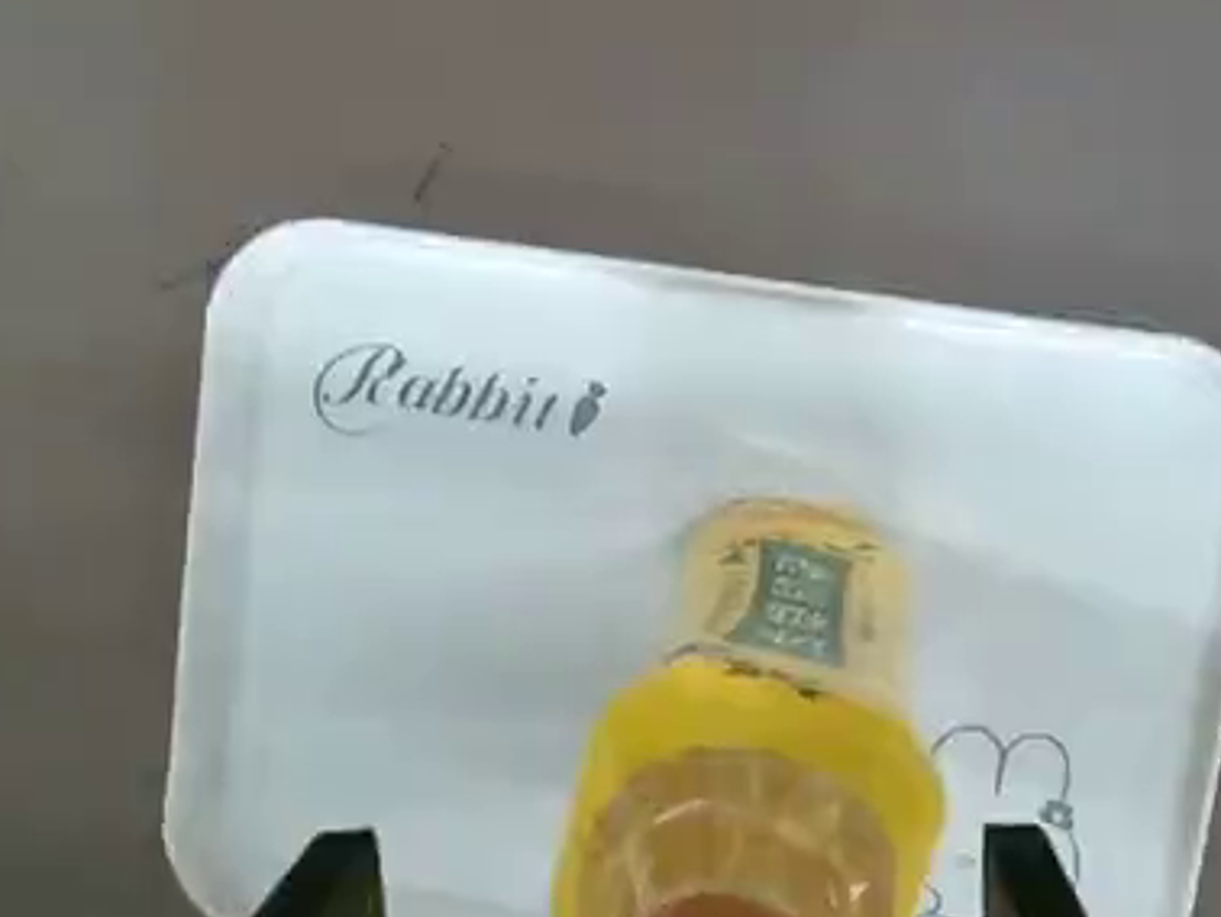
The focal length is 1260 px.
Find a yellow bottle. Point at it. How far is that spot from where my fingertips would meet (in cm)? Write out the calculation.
Where the fingertips would meet: pixel (691, 853), depth ≈ 15.6 cm
Yellow bottle: pixel (760, 795), depth ≈ 18.8 cm
Ahead = object depth − fingertip depth = 18.8 − 15.6 = 3.2 cm
Right of the fingertips ≈ 0.9 cm
Down from the fingertips ≈ 0.3 cm
Distance = √(ahead² + right² + down²) = √(3.2² + 0.9² + 0.3²) = 3.3 cm
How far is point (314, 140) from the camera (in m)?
0.366
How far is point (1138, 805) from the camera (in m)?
0.367
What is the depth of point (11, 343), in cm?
37.9
